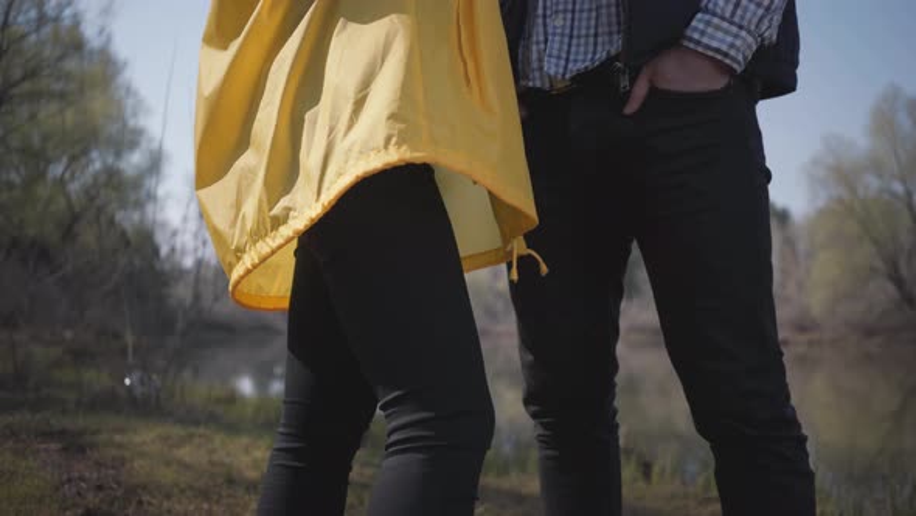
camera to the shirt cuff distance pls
Around 1.53 metres.
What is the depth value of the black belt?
Around 1.67 metres.
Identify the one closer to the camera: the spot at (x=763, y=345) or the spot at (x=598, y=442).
The spot at (x=763, y=345).
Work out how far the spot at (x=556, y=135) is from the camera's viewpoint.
Around 1.71 metres.
